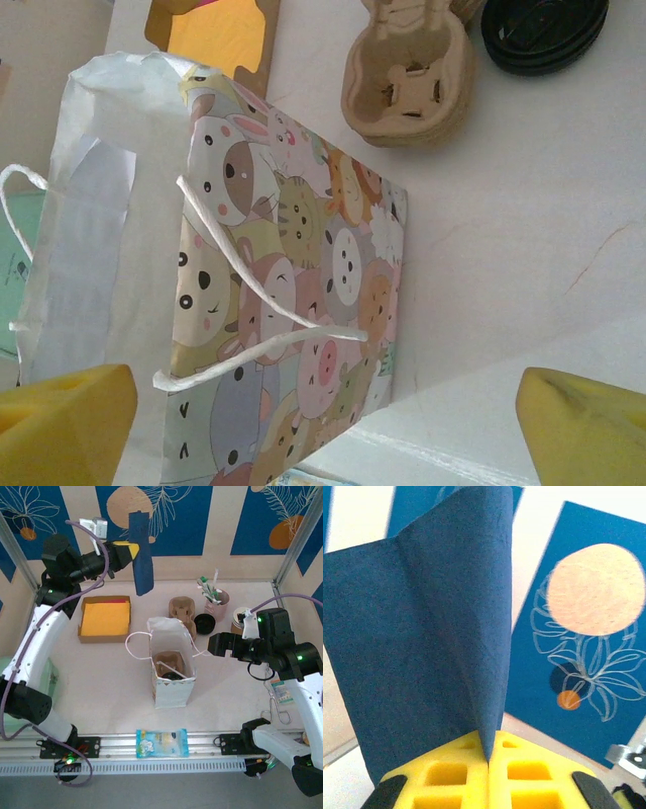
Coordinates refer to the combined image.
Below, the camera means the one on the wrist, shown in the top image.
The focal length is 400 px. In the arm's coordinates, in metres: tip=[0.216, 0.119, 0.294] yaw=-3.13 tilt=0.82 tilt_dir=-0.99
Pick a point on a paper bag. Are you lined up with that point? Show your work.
Paper bag: at (293, 264)
Going straight down, the gripper lands at: (492, 340)
Error right in the image ≈ -0.070 m
Error up in the image ≈ 0.045 m
Image right, in the arm's axes = (cos(yaw), sin(yaw)) = (cos(-3.13), sin(-3.13)) = (-1.000, -0.012)
Image up, in the arm's axes = (-sin(yaw), cos(yaw)) = (0.012, -1.000)
Move = error right * image right + error up * image up = -0.070 * (-1.000, -0.012) + 0.045 * (0.012, -1.000) = (0.071, -0.044) m
Target = tip + move = (0.216, 0.119) + (0.071, -0.044) = (0.287, 0.075) m
Distance to move = sqrt(0.071^2 + (-0.044)^2) = 0.084 m
Lined up (within 0.02 m)? 0.084 >= 0.02, so no
